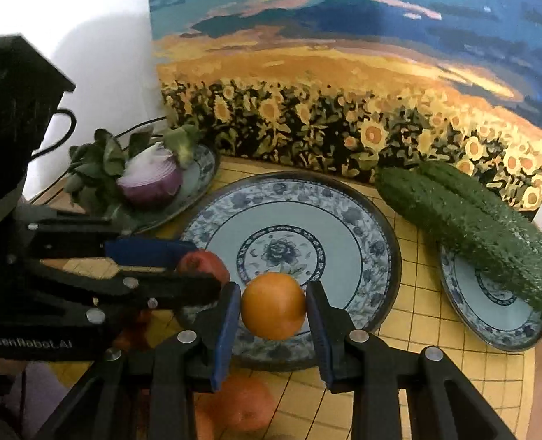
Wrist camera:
Operator: What's the depth to the orange at column 274, row 306?
Robot: 0.11 metres.
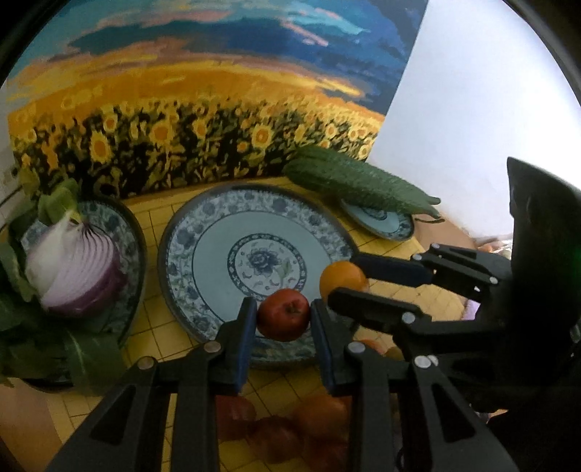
Operator: What's the depth to the large blue-patterned plate at column 203, row 254?
Robot: 0.17 metres.
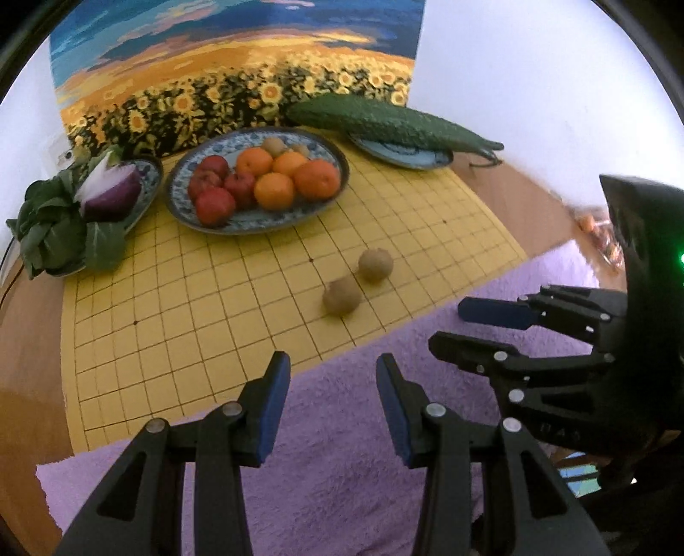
Operator: What's the depth to the purple towel at column 333, row 470?
Robot: 0.12 metres.
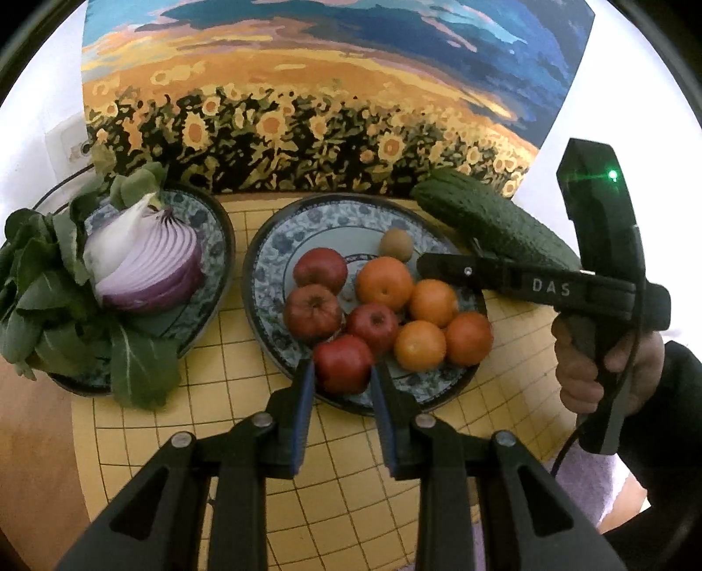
Operator: What's the depth to the red apple at column 343, row 363?
Robot: 0.12 metres.
